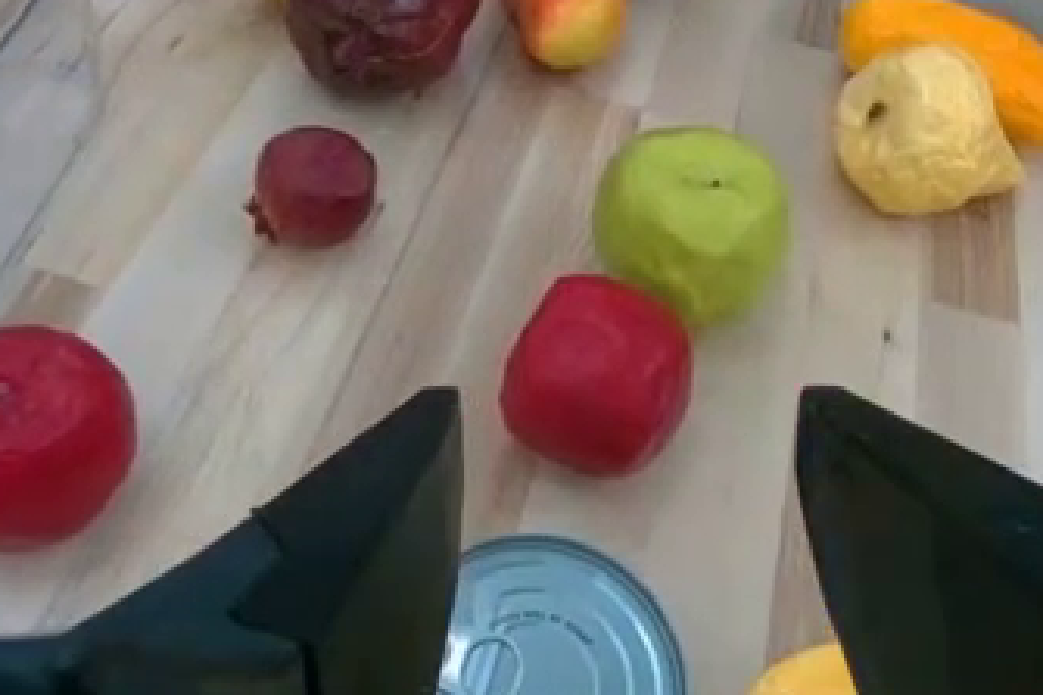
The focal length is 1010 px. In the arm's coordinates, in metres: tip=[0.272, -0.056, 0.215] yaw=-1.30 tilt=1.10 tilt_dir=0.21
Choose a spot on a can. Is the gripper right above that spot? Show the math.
Can: pixel (546, 684)
Where the gripper would land: below the picture
Error right in the picture ≈ 0.011 m
Error up in the picture ≈ 0.046 m
Picture right, in the arm's axes = (cos(yaw), sin(yaw)) = (cos(-1.30), sin(-1.30)) = (0.267, -0.964)
Picture up, in the arm's axes = (-sin(yaw), cos(yaw)) = (0.964, 0.267)
Move = error right · picture right + error up · picture up = 0.011 · (0.267, -0.964) + 0.046 · (0.964, 0.267) = (0.047, 0.002) m
New position = tip + move = (0.272, -0.056) + (0.047, 0.002) = (0.319, -0.054) m
Distance to move = √(0.047² + 0.002²) = 0.047 m
Lined up (within 0.02 m)? 0.047 ≥ 0.02, so no
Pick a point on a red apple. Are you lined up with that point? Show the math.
Red apple: pixel (596, 372)
Where the gripper would land: below the picture
Error right in the picture ≈ 0.023 m
Error up in the picture ≈ 0.132 m
Picture right, in the arm's axes = (cos(yaw), sin(yaw)) = (cos(-1.30), sin(-1.30)) = (0.267, -0.964)
Picture up, in the arm's axes = (-sin(yaw), cos(yaw)) = (0.964, 0.267)
Move = error right · picture right + error up · picture up = 0.023 · (0.267, -0.964) + 0.132 · (0.964, 0.267) = (0.133, 0.013) m
New position = tip + move = (0.272, -0.056) + (0.133, 0.013) = (0.405, -0.043) m
Distance to move = √(0.133² + 0.013²) = 0.134 m
Lined up (within 0.02 m)? 0.134 ≥ 0.02, so no
